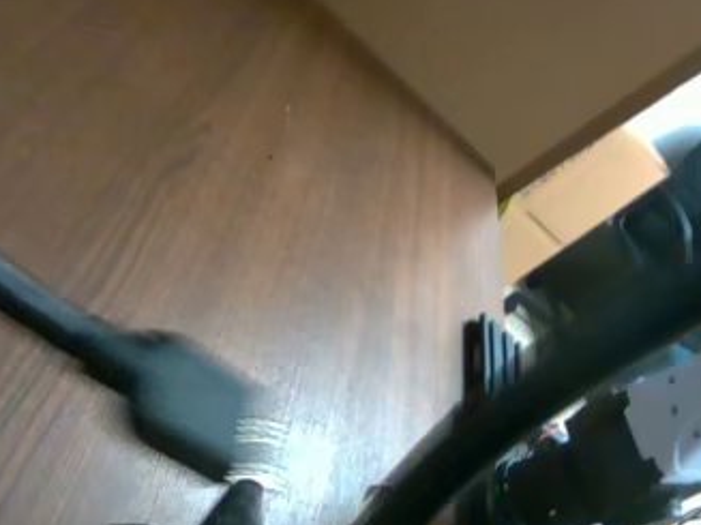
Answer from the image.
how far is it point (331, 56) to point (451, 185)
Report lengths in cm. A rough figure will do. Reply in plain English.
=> The straight-line distance between point (331, 56) and point (451, 185) is 21 centimetres.
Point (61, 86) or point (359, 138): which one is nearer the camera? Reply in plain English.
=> Between point (61, 86) and point (359, 138), the one that comes first in depth is point (61, 86).
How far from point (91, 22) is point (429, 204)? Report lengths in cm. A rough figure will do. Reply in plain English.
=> The distance of point (429, 204) from point (91, 22) is about 40 centimetres.
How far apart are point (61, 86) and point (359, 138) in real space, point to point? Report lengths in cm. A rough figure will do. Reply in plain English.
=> The 3D distance between point (61, 86) and point (359, 138) comes to 34 centimetres.
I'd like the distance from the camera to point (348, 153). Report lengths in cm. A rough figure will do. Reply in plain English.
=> The camera depth at point (348, 153) is 71 centimetres.
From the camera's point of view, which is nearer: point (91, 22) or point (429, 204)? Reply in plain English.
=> Of point (91, 22) and point (429, 204), nearest the camera position is point (91, 22).
